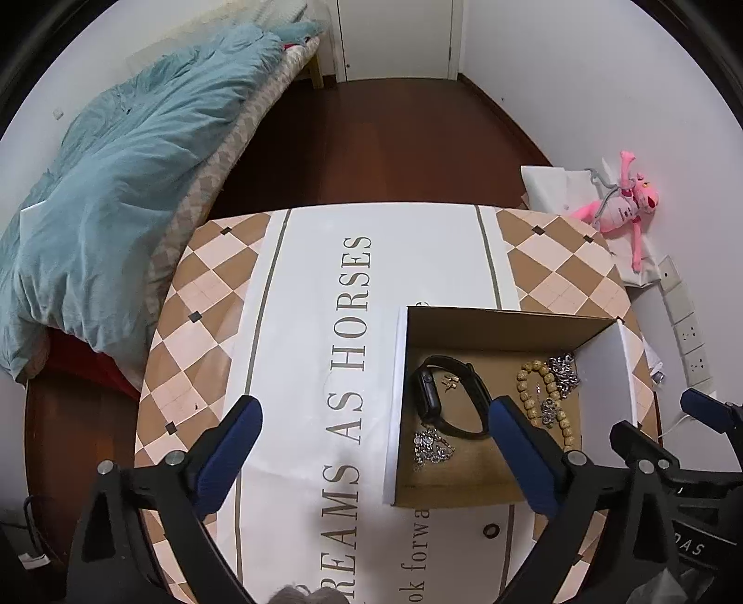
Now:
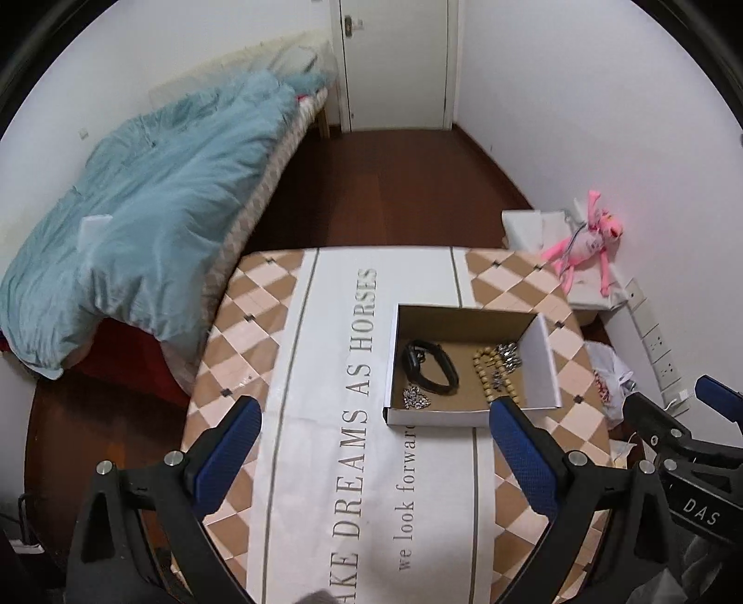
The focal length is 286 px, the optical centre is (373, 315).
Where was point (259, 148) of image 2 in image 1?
[227, 94]
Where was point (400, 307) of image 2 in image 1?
[411, 309]
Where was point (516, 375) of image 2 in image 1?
[571, 401]
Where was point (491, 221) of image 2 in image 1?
[507, 177]
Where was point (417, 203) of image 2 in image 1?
[421, 154]
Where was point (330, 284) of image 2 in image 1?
[305, 259]
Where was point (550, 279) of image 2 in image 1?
[604, 256]
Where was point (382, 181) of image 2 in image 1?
[381, 131]
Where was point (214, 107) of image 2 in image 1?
[192, 64]
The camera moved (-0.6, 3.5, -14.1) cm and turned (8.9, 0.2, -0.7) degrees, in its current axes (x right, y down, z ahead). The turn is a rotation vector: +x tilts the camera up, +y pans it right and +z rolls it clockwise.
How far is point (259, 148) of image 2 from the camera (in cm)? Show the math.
In image 1: (227, 94)
Lens distortion: too large to triangulate
Estimated depth ≈ 62.5 cm
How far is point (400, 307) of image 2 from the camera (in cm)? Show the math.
In image 1: (411, 309)
Lens distortion: small
With the camera's turn undone = (411, 309) rotated by (-8.9, -0.2, 0.7) degrees = (410, 354)
Parallax in y = 354 − 307 = 47 px
Pixels from centre = 354 − 315 = 39 px
Depth = (focal length × move down − pixels from centre × move ahead) / parallax = (286 × 3.5 − 39 × (-14.1)) / 47 = (1001 − (-549.9)) / 47 = 1550.9 / 47 = 33.0 cm
